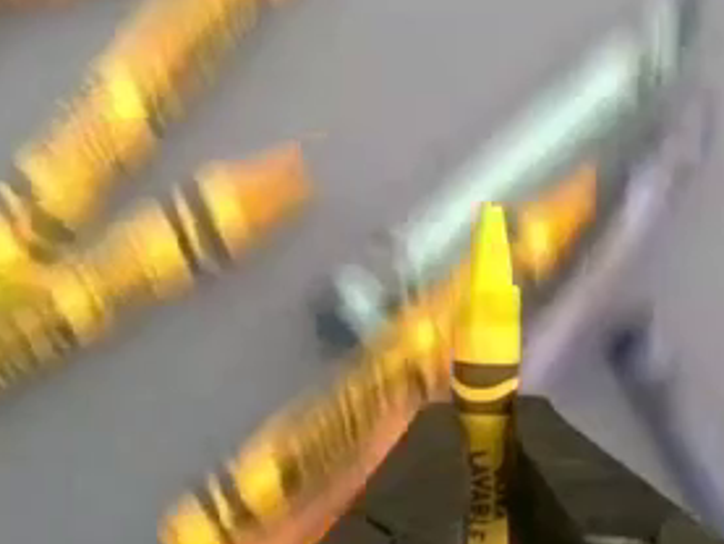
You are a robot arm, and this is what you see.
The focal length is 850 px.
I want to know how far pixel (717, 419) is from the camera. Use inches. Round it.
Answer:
Its depth is about 6 in.
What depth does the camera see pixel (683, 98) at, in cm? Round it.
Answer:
About 16 cm from the camera.
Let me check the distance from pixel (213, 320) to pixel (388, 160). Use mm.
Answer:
roughly 39 mm
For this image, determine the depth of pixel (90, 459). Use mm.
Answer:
It's 131 mm away.
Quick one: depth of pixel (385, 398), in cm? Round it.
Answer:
Roughly 14 cm.
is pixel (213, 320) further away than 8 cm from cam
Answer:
Yes.
